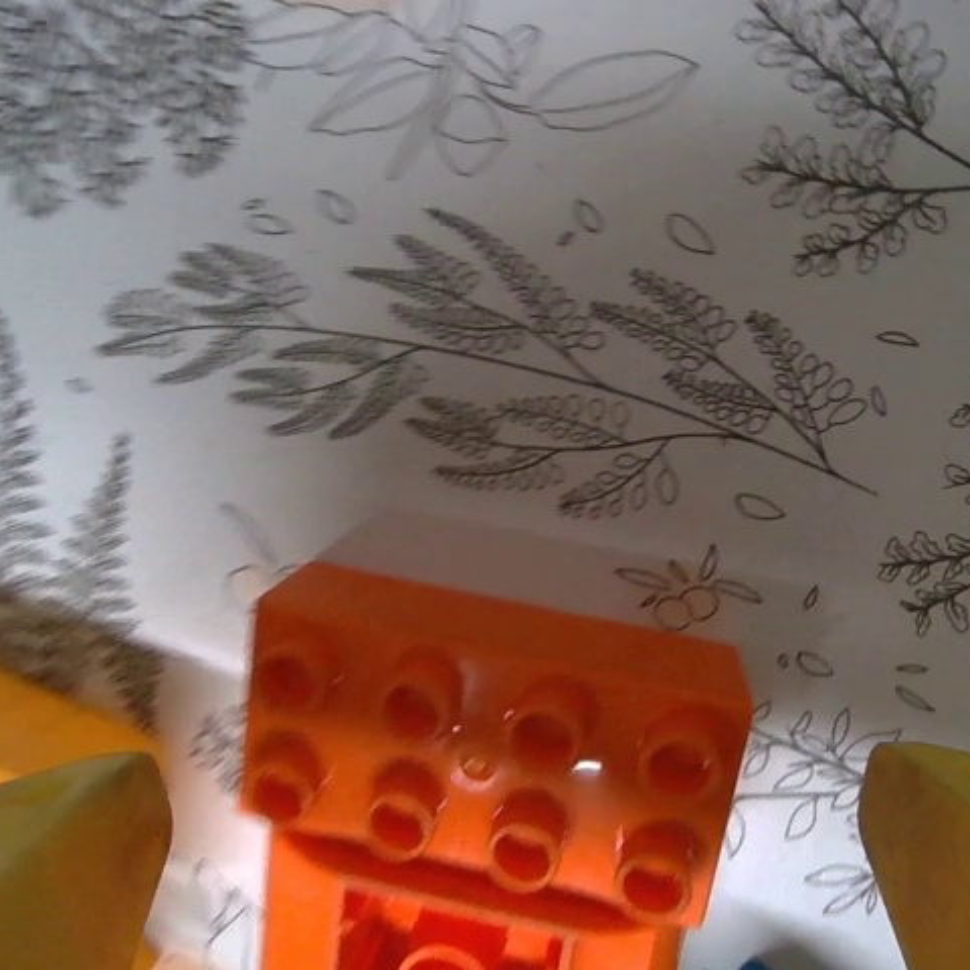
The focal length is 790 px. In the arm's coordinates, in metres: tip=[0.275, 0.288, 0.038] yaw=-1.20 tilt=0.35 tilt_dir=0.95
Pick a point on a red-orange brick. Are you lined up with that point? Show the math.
Red-orange brick: pixel (500, 758)
Spot straight below the gripper: (518, 774)
Error right in the image ≈ -0.002 m
Error up in the image ≈ 0.001 m
Image right, in the arm's axes = (cos(yaw), sin(yaw)) = (cos(-1.20), sin(-1.20)) = (0.362, -0.932)
Image up, in the arm's axes = (-sin(yaw), cos(yaw)) = (0.932, 0.362)
Move = error right * image right + error up * image up = -0.002 * (0.362, -0.932) + 0.001 * (0.932, 0.362) = (0.000, 0.002) m
New position = tip + move = (0.275, 0.288) + (0.000, 0.002) = (0.275, 0.290) m
Length of the move = sqrt(0.000^2 + 0.002^2) = 0.002 m
Lined up (within 0.02 m)? 0.002 < 0.02, so yes
